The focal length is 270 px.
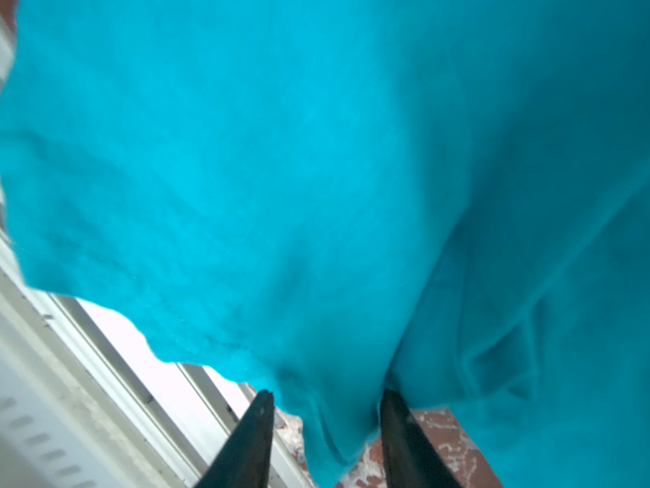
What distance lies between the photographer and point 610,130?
0.066 metres

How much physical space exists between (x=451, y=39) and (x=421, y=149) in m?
0.023

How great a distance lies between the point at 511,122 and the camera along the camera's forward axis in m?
0.069

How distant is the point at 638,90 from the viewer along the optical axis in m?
0.063

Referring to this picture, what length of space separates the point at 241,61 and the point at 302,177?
2.9 cm

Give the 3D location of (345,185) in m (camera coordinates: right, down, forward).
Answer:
(0.006, -0.015, 0.074)

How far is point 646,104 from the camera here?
0.063 m

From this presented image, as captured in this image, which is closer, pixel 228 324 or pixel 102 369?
pixel 228 324

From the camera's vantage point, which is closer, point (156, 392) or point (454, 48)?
point (454, 48)

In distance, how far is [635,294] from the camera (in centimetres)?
7.6

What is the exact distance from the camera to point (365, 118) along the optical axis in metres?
0.068

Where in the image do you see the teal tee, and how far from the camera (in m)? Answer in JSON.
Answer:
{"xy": [324, 169], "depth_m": 0.073}

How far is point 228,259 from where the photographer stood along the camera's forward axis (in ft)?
0.280

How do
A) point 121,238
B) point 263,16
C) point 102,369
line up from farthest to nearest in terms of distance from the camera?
point 102,369, point 121,238, point 263,16

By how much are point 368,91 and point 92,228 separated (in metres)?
0.090

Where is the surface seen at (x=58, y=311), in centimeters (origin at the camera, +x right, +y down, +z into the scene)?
(-10.2, 2.4, 10.5)

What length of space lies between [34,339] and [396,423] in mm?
141

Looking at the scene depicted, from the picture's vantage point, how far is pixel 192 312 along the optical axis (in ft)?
0.305
